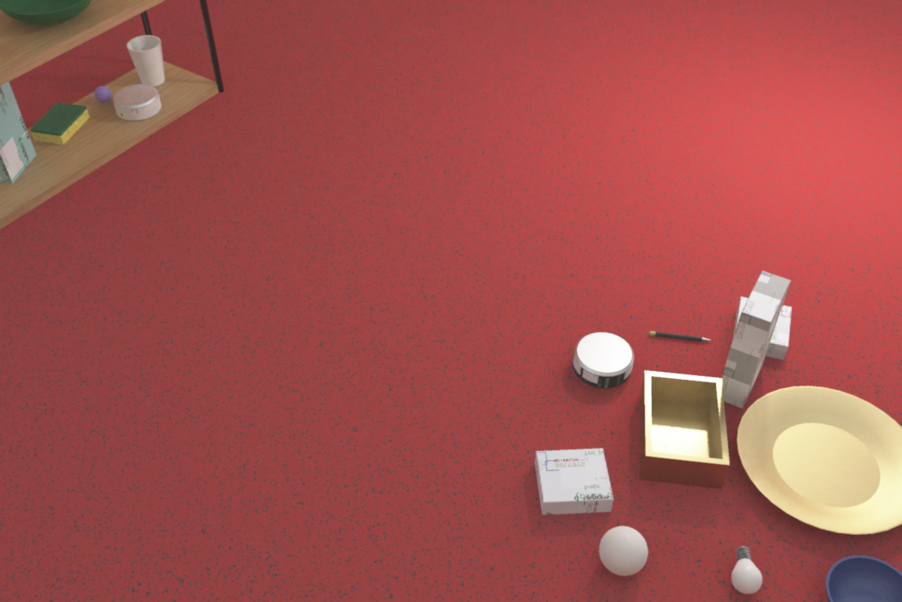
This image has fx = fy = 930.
(1) Pick the nearer of pixel <132, 315> and the plate seen at <825, 458>. Reply in plain English.
Solution: I'd say the plate seen at <825, 458>.
(2) please estimate depth for pixel <831, 505>
Reply in plain English.
Solution: Somewhere near 1.17 metres.
(3) Please tell me the depth of the box seen at <573, 481> as seen from the camera. Reply in plain English.
Solution: Looks like 1.17 metres.
(4) camera to the can seen at <602, 360> distance pls
Reply in plain English.
Solution: Roughly 1.31 metres.
(5) How far is the bin seen at <683, 430> located from the can seen at <602, 360>? Reply in plain English.
Solution: roughly 0.14 metres
(6) Tell me the distance from the camera to pixel <819, 486>. Reply in plain English.
Solution: Roughly 1.20 metres from the viewpoint.
(7) Estimate the distance from the camera to the bin seen at <683, 430>. Reply in plain English.
Solution: Roughly 1.26 metres.
(8) Report the point-to-point distance between the box seen at <573, 481> and the plate seen at <825, 458>. Reply in plain English.
Solution: That's roughly 0.34 metres.
